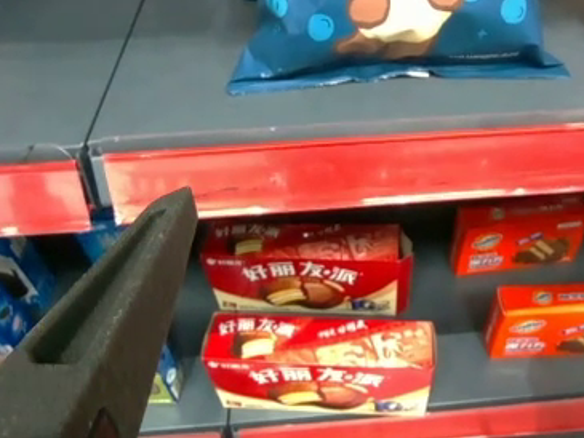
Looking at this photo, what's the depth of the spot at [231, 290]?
64.6 centimeters.

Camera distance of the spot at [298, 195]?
28.4 centimeters.

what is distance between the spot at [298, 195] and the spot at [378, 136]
5.3 centimeters.

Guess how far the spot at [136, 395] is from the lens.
9.1 centimeters.

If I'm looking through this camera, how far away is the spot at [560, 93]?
28.0 centimeters.

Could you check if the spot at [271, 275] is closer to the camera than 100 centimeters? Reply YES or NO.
YES.

